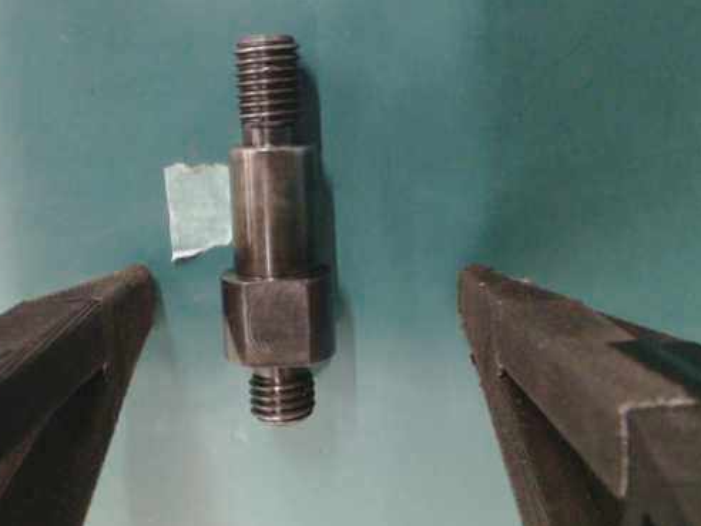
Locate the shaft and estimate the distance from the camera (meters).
275,230, 0.15 meters
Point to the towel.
towel not found
